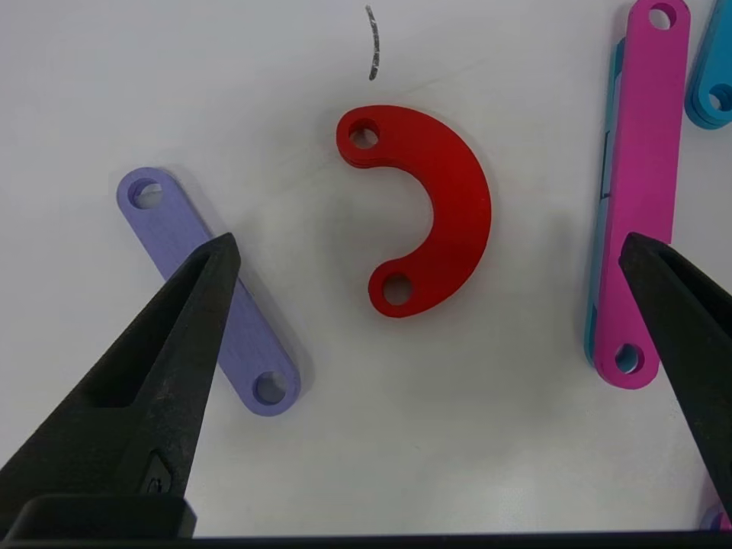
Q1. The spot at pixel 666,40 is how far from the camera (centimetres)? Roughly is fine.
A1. 15 centimetres

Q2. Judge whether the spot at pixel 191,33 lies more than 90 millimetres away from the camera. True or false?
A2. true

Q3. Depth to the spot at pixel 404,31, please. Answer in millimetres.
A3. 170 millimetres

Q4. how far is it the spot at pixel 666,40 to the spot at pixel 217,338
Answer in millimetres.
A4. 166 millimetres

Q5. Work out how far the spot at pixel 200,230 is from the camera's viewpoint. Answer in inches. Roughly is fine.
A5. 6 inches

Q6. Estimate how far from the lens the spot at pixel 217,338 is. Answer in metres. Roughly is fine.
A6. 0.11 metres

